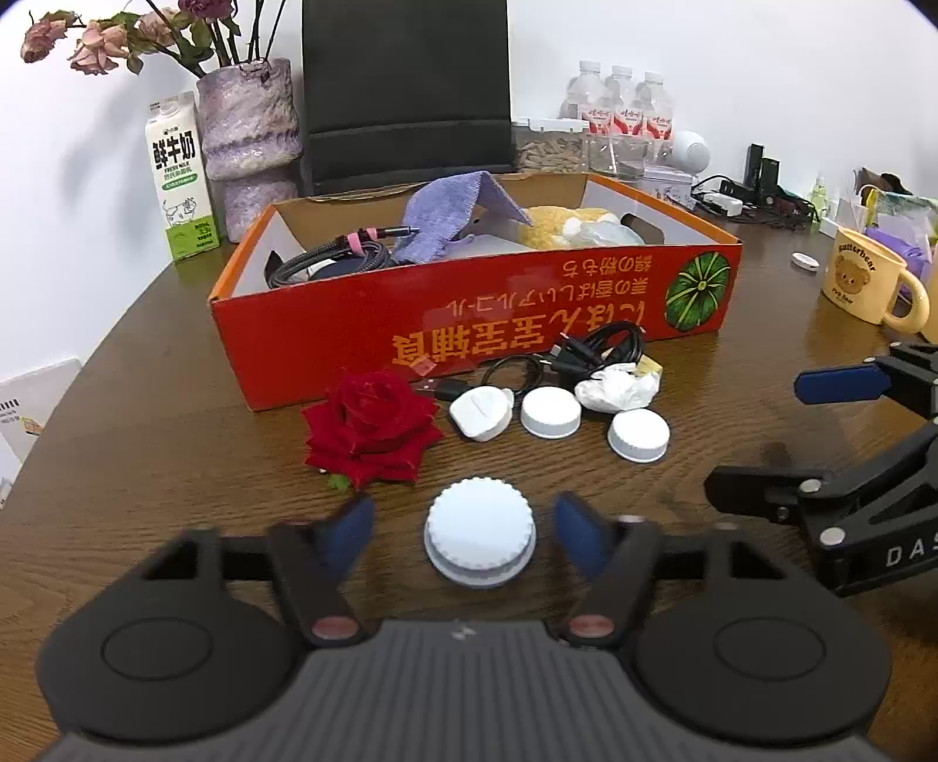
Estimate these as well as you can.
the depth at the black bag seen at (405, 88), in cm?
43.5 centimetres

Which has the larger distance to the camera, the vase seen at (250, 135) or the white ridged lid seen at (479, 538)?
the vase

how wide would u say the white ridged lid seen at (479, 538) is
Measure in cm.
4.0 centimetres

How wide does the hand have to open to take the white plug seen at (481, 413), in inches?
1.2 inches

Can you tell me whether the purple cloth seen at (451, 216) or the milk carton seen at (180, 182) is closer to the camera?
the purple cloth

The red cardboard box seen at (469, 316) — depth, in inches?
8.9 inches

